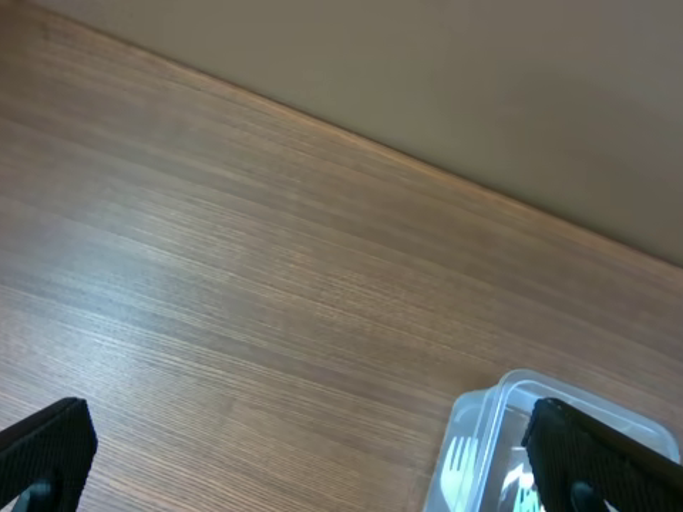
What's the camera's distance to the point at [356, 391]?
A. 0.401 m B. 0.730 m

A

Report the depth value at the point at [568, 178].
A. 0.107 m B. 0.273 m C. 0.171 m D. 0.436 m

D

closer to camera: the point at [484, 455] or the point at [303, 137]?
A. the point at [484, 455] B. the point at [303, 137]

A

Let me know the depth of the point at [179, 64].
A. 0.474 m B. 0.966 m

A

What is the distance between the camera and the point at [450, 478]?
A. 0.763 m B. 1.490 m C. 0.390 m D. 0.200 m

C

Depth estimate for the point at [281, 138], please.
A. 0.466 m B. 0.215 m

A

